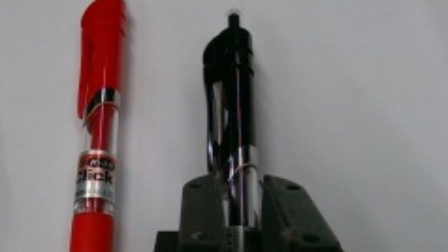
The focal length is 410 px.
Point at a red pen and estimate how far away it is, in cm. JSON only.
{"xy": [104, 15], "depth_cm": 14.6}
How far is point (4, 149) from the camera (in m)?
0.136
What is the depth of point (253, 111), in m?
0.103
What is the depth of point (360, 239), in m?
0.118
